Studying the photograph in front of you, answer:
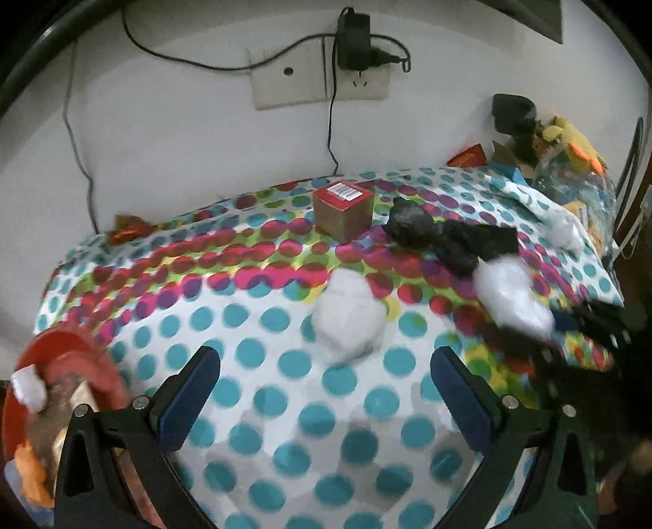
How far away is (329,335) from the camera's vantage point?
159 millimetres

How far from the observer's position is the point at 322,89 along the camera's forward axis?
239 millimetres

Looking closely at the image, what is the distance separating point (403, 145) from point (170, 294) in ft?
1.200

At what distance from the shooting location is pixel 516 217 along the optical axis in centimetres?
28.0

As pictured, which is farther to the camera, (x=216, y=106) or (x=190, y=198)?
(x=190, y=198)

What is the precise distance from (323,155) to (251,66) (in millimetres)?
158

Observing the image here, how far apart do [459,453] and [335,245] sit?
8.56 inches

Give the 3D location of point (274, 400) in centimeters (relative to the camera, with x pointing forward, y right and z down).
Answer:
(15.8, -3.5, 8.7)

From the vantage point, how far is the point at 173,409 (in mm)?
63

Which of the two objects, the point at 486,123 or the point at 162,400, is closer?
the point at 162,400

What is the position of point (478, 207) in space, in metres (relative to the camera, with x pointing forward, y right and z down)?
(0.294, 0.213, -0.096)

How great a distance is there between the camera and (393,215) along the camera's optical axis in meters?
0.221

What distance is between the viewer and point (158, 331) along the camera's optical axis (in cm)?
19.3

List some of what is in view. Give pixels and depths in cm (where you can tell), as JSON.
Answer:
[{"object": "wall socket", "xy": [318, 77], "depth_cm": 22.6}, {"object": "black crumpled bag", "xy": [441, 234], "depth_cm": 21.2}, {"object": "small red-topped brown box", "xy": [342, 214], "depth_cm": 22.2}, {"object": "white wad", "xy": [349, 314], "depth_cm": 16.6}, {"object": "red bowl", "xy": [81, 358]}, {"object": "candy wrapper", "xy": [128, 232], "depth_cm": 27.5}]

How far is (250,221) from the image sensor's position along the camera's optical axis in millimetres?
286

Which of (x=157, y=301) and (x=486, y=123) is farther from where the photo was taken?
(x=486, y=123)

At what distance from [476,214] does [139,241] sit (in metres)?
0.463

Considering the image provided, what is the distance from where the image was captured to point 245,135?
10.45 inches
